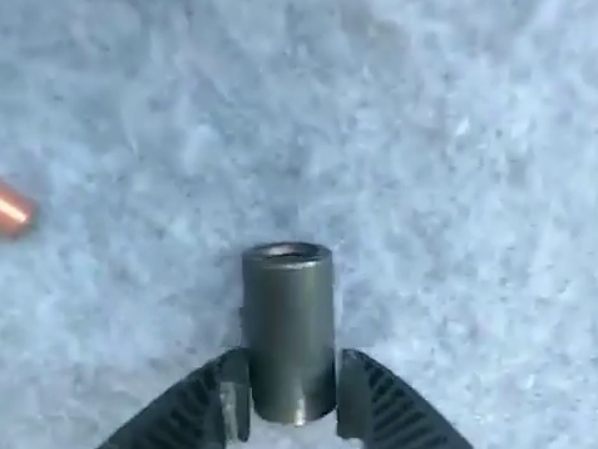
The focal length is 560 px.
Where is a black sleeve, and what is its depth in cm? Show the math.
Pixel: (287, 330)
Endpoints: (285, 242), (291, 422)
Apparent span = √((291 − 285)² + (422 − 242)²) = 180 px
Actual span ≈ 3.7 cm
Depth = focal length × actual span ÷ apparent span = 560 × 3.7 ÷ 180 = 11.5 cm
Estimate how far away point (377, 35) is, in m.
0.115
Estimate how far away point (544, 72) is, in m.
0.120
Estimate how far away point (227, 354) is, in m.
0.114
